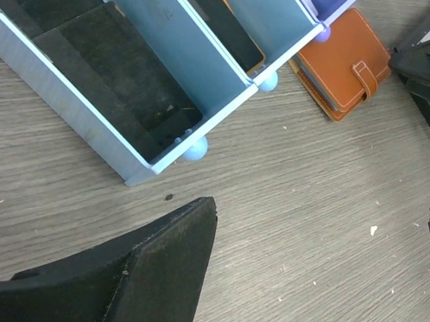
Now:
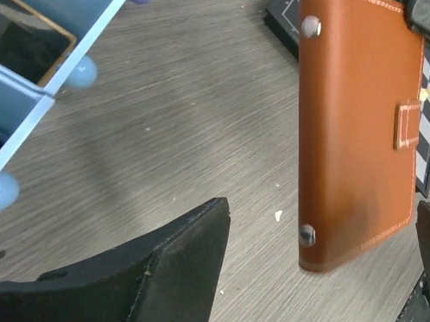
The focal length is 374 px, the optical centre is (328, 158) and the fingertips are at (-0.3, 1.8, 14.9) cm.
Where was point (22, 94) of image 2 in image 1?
[239, 79]
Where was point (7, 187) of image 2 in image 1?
[202, 146]
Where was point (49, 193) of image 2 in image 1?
[208, 160]
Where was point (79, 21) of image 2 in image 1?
[272, 46]
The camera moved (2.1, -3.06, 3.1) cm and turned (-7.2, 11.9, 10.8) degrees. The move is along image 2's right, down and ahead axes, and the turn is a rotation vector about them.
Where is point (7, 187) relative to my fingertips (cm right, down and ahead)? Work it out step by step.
Same point in image 1: (202, 146)
Lens distortion: small
With the camera's turn undone = (202, 146) rotated by (7.2, -11.9, -10.8) degrees = (102, 130)
Disparity in x = 102 - 7 = 95 px
Pixels from centre = 102 - 328 = -226 px
Depth = (focal length * move right - pixels from centre * move ahead) / disparity = (374 * 2.1 - (-226) * 3.1) / 95 = (785.4 - (-700.6)) / 95 = 1486 / 95 = 15.6 cm
Right of the camera ~ -13.6 cm
Down from the camera ~ 1.2 cm
Offset = (right, down, depth) - fingertips = (-13.6, 1.2, 15.6) - (-0.3, 1.8, 14.9) = (-13.3, -0.6, 0.7) cm
Is that point where the fingertips would close? no
